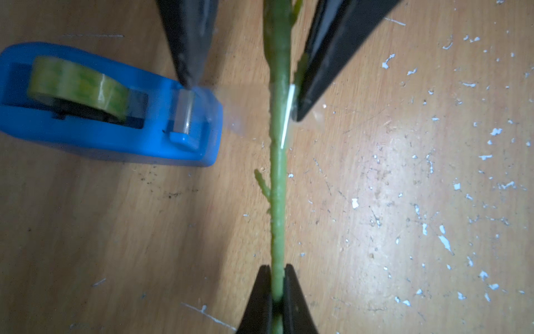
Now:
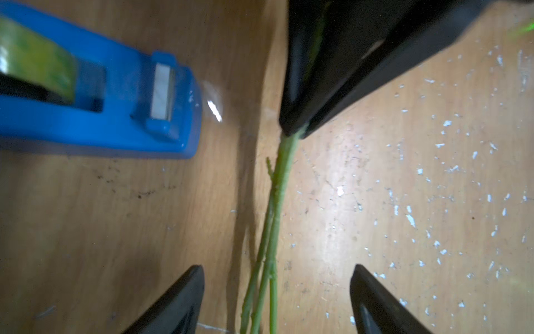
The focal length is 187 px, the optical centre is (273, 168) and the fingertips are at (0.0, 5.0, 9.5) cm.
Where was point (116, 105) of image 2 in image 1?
[153, 122]
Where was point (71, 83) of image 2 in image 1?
[123, 107]
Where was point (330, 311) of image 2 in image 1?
[341, 331]
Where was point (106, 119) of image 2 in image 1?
[146, 134]
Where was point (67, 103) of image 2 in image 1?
[121, 123]
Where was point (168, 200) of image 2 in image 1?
[191, 201]
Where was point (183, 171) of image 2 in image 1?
[204, 177]
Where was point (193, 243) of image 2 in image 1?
[209, 241]
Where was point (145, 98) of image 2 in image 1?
[173, 117]
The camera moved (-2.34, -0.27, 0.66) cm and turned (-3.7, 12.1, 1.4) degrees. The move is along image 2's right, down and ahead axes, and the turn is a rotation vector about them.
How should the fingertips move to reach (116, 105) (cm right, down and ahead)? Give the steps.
Match in image 1: (153, 122)
Lens distortion: small
With the camera's turn undone = (153, 122) rotated by (3.7, -12.1, -1.4) degrees = (82, 103)
Parallax in x = 82 − 116 = -34 px
Pixels from centre = 82 − 273 = -191 px
Depth = (focal length × move right − pixels from centre × move ahead) ÷ parallax = (187 × (-2.34) − (-191) × 0.66) ÷ (-34) = (-437.58 − (-126.06)) ÷ (-34) = -311.52 ÷ (-34) = 9.2 cm
Right of the camera ≈ -7.7 cm
Down from the camera ≈ -2.9 cm
From the fingertips = (right, down, depth) − fingertips = (-7.7, -2.9, 9.2) − (0.0, 5.0, 9.5) = (-7.7, -7.9, -0.3) cm
Is that point where the fingertips would close? no
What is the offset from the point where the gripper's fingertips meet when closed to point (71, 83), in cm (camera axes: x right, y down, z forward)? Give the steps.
Match in image 1: (123, 107)
Lens distortion: small
With the camera's turn undone = (123, 107) rotated by (3.7, -12.1, -1.4) degrees = (35, 82)
Parallax in x = 35 − 71 = -36 px
Pixels from centre = 35 − 273 = -238 px
Depth = (focal length × move right − pixels from centre × move ahead) ÷ parallax = (187 × (-2.34) − (-238) × 0.66) ÷ (-36) = (-437.58 − (-157.08)) ÷ (-36) = -280.5 ÷ (-36) = 7.8 cm
Right of the camera ≈ -8.5 cm
Down from the camera ≈ -3.3 cm
From the fingertips = (right, down, depth) − fingertips = (-8.5, -3.3, 7.8) − (0.0, 5.0, 9.5) = (-8.5, -8.3, -1.7) cm
Is that point where the fingertips would close? no
